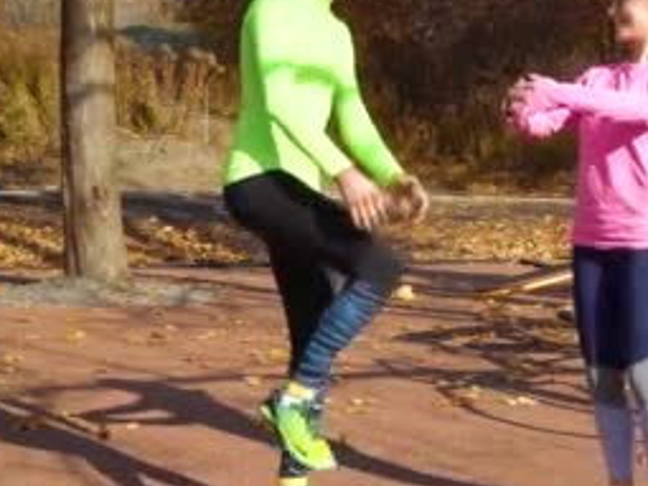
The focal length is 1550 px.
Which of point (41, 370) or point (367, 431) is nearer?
point (367, 431)

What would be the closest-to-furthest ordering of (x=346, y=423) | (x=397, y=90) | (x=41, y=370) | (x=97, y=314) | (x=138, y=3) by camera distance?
(x=346, y=423), (x=41, y=370), (x=97, y=314), (x=397, y=90), (x=138, y=3)

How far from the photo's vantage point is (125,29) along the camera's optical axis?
130ft

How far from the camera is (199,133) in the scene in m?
22.3

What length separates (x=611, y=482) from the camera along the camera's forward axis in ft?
14.3

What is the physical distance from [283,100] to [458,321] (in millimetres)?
5276

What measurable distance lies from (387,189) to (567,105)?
51cm

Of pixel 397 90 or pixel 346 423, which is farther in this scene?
pixel 397 90

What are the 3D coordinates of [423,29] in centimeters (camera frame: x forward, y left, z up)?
(2825, -180, 390)

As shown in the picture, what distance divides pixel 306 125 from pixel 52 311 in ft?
18.1

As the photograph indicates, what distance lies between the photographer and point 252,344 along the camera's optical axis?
8.13 meters

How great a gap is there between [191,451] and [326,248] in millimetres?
1470

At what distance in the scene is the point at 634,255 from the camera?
4050 millimetres

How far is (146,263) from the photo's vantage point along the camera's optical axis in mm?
13332

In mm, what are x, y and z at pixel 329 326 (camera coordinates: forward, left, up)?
(4180, -15, -224)

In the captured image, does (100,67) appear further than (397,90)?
No

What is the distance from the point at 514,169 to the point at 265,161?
20732mm

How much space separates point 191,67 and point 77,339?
15.0 m

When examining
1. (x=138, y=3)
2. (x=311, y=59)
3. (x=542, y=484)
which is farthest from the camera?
(x=138, y=3)

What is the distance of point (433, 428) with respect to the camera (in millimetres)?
5856

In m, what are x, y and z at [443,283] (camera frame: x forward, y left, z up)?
(11.23, -0.86, -0.30)

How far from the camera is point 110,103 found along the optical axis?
33.1 feet

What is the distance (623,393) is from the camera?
14.0 ft
